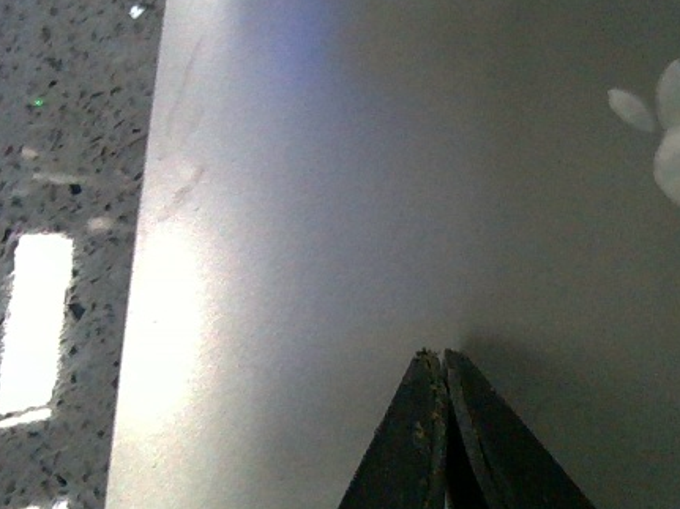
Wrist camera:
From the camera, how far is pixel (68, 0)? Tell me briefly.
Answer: 0.136 m from the camera.
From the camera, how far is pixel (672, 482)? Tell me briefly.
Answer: 0.105 m from the camera.
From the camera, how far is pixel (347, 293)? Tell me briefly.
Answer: 0.112 m from the camera.
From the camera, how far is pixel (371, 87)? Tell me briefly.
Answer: 0.118 m from the camera.
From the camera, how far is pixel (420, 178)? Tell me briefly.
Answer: 0.114 m from the camera.
